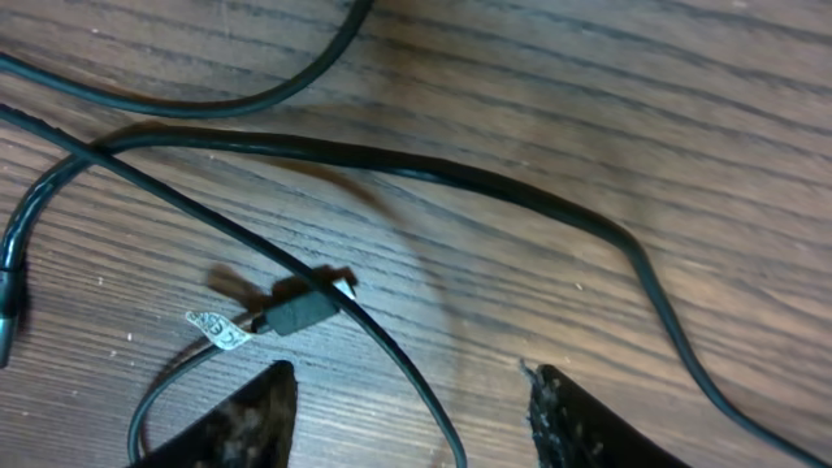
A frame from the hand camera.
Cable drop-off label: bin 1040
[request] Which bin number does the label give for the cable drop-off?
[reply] The label gives bin 1040.
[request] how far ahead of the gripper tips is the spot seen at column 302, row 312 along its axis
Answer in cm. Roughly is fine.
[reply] 4 centimetres
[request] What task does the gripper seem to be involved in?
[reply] It seems to be handling or sorting cables.
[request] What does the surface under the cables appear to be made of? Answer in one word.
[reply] Wood
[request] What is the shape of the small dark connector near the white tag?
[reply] It is roughly a rectangular block.
